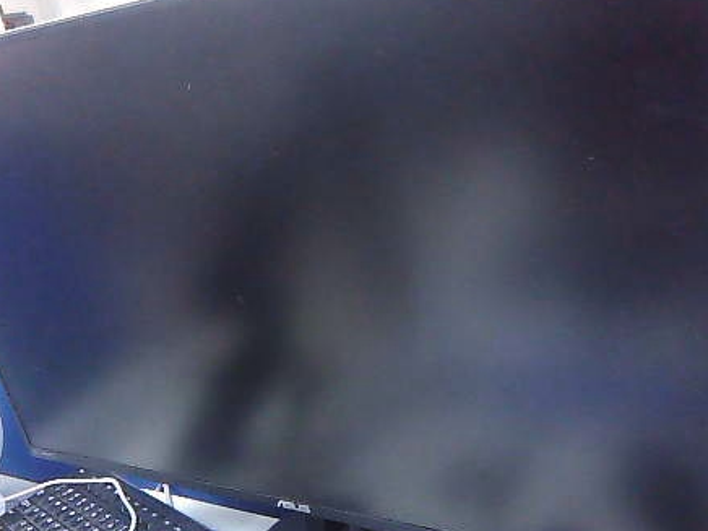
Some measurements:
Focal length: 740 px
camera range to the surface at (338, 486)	44.6 cm.
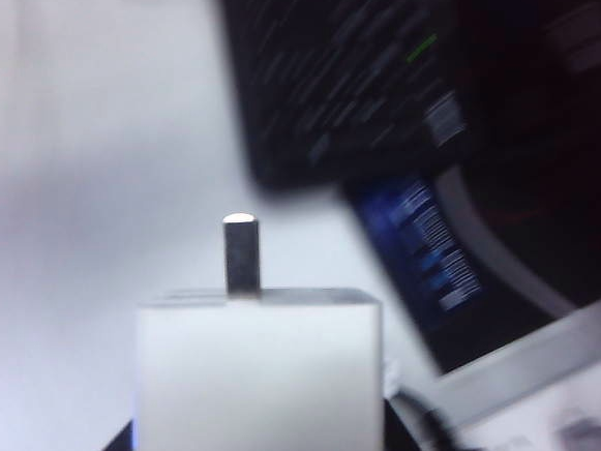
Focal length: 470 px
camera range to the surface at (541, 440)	29.9 cm.
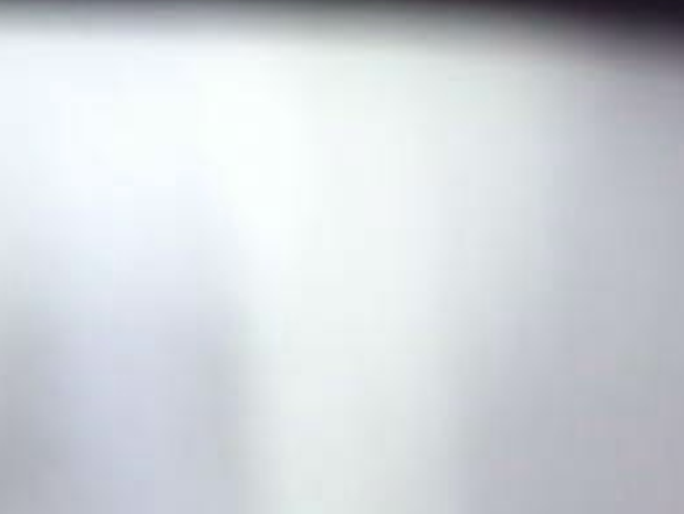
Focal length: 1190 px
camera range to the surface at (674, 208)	11.3 cm.
